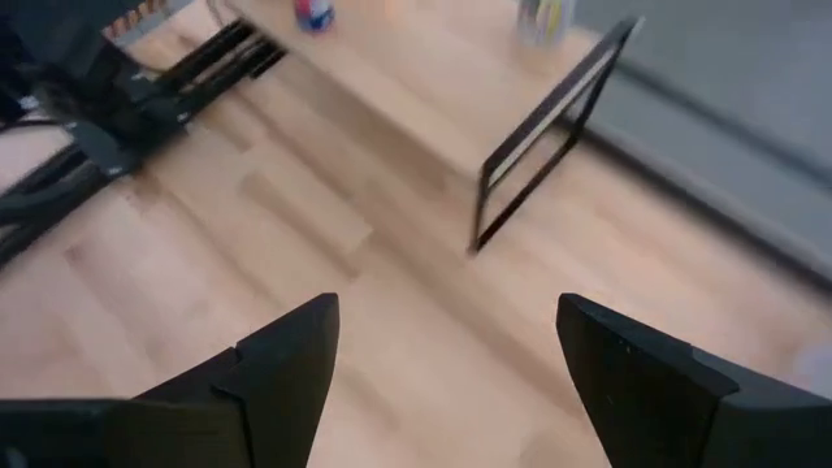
Input: How should I move — left/right, up/down — so the gripper aims at the white bottle at pixel column 550, row 25?
Output: right by 113 millimeters, up by 101 millimeters
Input: How far in front of the tool tip does the white bottle at pixel column 550, row 25 sit along the tool axis, ignoring sideways offset?
Output: ~327 millimeters
